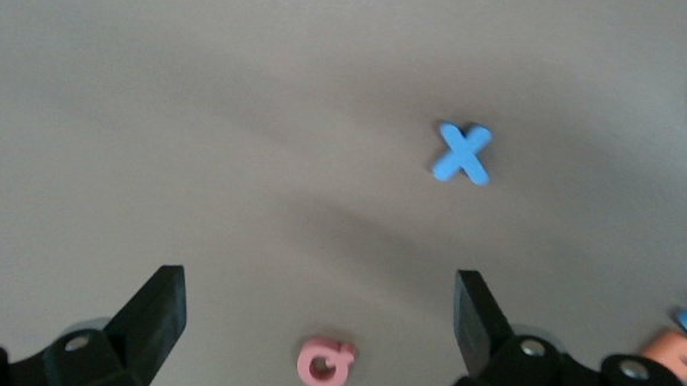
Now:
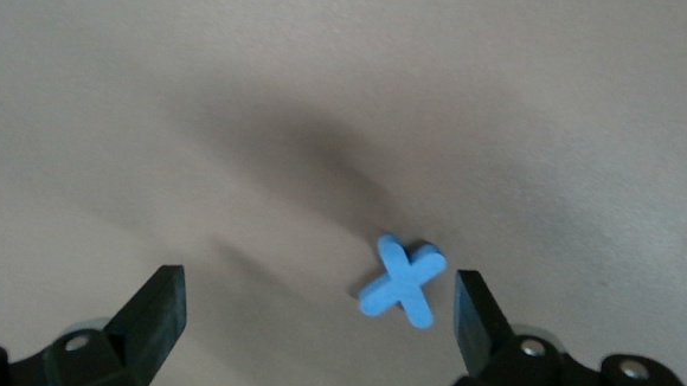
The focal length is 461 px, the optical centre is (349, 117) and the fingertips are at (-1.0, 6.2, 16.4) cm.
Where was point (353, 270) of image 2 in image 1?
[426, 152]
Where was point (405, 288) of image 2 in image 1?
[464, 157]
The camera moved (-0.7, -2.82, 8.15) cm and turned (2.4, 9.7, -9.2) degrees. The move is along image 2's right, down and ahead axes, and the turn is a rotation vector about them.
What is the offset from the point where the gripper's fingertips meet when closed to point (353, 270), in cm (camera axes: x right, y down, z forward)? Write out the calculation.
In image 1: (426, 152)
Lens distortion: small
Without the rotation = (426, 152) rotated by (-2.4, -9.7, 9.2) degrees = (340, 176)
Disparity in y = 176 − 270 = -94 px
Pixels from centre = 176 − 117 = 59 px
Depth = (focal length × move down − pixels from centre × move ahead) / disparity = (461 × (-2.82) − 59 × 8.15) / (-94) = (-1300.02 − 480.85) / (-94) = -1780.87 / (-94) = 18.9 cm
Right of the camera = (x − centre x) × depth / focal length = (353 − 349) × 18.9 / 461 = 0.2 cm
Down from the camera = (y − centre y) × depth / focal length = (270 − 117) × 18.9 / 461 = 6.3 cm
From the fingertips = (right, down, depth) − fingertips = (0.2, 6.3, 18.9) − (-1.0, 6.2, 16.4) = (1.2, 0.1, 2.5) cm
Between the fingers? no
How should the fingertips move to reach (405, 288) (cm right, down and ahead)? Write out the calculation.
In image 1: (464, 157)
Lens distortion: small
Without the rotation = (464, 157) rotated by (-2.4, -9.7, 9.2) degrees = (375, 187)
Disparity in y = 187 − 288 = -101 px
Pixels from centre = 187 − 117 = 70 px
Depth = (focal length × move down − pixels from centre × move ahead) / disparity = (461 × (-2.82) − 70 × 8.15) / (-101) = (-1300.02 − 570.5) / (-101) = -1870.52 / (-101) = 18.5 cm
Right of the camera = (x − centre x) × depth / focal length = (405 − 349) × 18.5 / 461 = 2.2 cm
Down from the camera = (y − centre y) × depth / focal length = (288 − 117) × 18.5 / 461 = 6.9 cm
From the fingertips = (right, down, depth) − fingertips = (2.2, 6.9, 18.5) − (-1.0, 6.2, 16.4) = (3.2, 0.7, 2.1) cm
Between the fingers? no
